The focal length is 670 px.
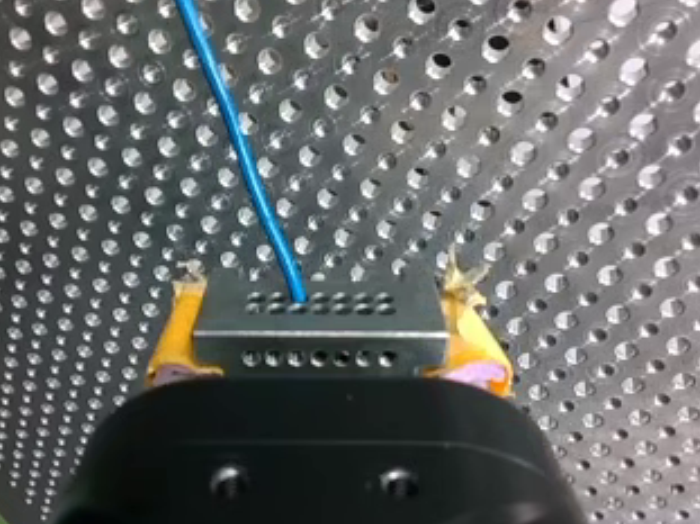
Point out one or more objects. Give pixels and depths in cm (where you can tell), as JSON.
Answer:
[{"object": "grey metal connector", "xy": [316, 320], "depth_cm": 11.3}, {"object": "blue cable", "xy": [239, 149]}]

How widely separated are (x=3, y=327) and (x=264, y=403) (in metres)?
0.358

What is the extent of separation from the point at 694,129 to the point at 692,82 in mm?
17

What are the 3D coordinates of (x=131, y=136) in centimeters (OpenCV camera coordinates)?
(-9.4, -5.4, 28.6)

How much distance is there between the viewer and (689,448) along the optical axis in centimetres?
31.7

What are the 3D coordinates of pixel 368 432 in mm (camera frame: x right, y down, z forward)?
(2, 20, 79)

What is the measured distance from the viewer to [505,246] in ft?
0.902

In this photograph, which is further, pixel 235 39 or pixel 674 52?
pixel 235 39

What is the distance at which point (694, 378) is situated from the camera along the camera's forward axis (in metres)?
0.292

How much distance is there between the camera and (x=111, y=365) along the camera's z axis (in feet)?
1.254

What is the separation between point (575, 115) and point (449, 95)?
44 mm

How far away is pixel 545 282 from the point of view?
0.921 ft

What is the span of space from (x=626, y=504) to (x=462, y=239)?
0.575 feet

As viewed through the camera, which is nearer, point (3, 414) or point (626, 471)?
point (626, 471)

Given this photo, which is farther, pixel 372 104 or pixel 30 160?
pixel 30 160

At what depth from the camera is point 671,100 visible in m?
0.228

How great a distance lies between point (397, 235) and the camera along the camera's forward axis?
28.4cm

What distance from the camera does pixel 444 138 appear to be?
0.833 ft
